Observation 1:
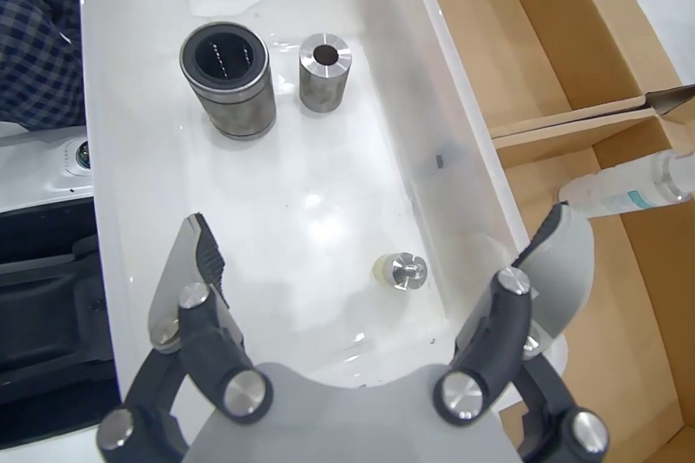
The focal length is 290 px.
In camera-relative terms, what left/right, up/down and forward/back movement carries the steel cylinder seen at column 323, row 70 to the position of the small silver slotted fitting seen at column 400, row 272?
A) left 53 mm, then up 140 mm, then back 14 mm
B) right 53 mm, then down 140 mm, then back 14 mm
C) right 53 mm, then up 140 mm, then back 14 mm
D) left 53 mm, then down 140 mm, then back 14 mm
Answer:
B
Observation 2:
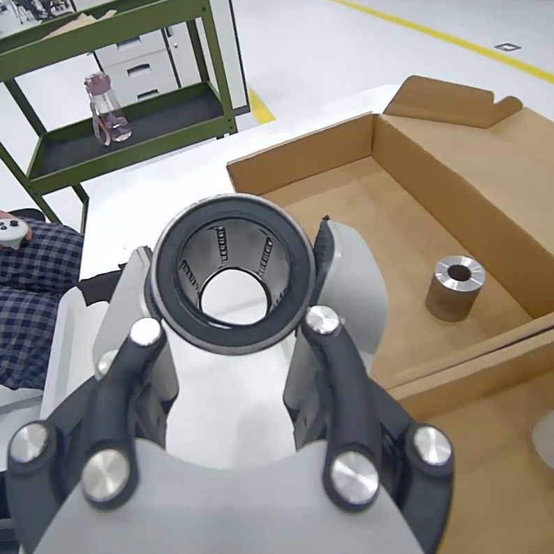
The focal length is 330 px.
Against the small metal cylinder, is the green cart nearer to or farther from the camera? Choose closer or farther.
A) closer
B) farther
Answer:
B
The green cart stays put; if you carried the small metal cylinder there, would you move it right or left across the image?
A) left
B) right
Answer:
A
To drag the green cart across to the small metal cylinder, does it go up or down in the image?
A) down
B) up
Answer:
A
